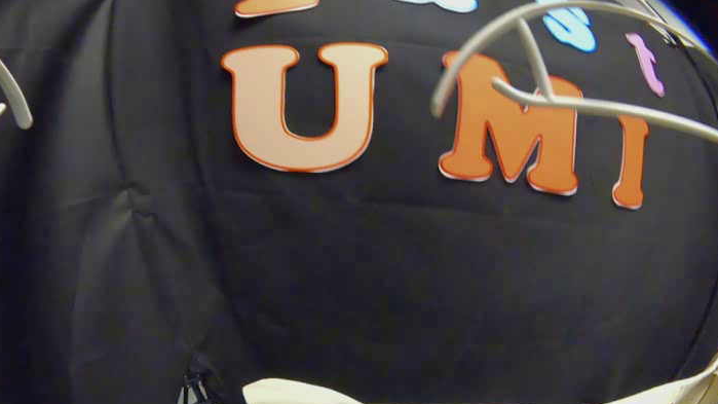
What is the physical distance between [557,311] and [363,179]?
0.717 m

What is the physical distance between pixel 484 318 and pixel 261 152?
28.80 inches

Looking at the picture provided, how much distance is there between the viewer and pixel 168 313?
0.663 metres

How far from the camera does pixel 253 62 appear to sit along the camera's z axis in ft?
2.161

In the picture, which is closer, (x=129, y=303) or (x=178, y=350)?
(x=129, y=303)

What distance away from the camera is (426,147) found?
707 mm

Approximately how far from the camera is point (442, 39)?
66.8 cm

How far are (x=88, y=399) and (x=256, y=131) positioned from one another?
79.5 cm

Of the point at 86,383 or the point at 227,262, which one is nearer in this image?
the point at 86,383

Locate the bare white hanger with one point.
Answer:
(588, 78)

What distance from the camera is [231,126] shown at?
0.691 metres

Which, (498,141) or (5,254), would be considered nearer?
(5,254)

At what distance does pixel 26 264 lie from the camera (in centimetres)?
34.7

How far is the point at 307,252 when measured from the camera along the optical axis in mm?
743

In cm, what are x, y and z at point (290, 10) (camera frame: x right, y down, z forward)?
(-12.4, -52.2, 64.3)

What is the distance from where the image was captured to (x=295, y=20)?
65.1 cm

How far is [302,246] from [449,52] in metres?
0.622

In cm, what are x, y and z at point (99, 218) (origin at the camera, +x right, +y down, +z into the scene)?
(-52.8, 1.5, 52.4)
